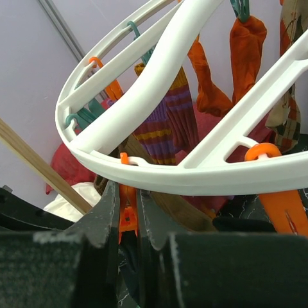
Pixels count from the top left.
Still short of the purple striped sock at (172, 123) after the jaws advance 30 cm straight ahead?
Answer: No
Do we move right or left to line up with the purple striped sock at (172, 123)? Reply in plain English.
Answer: I'm going with right.
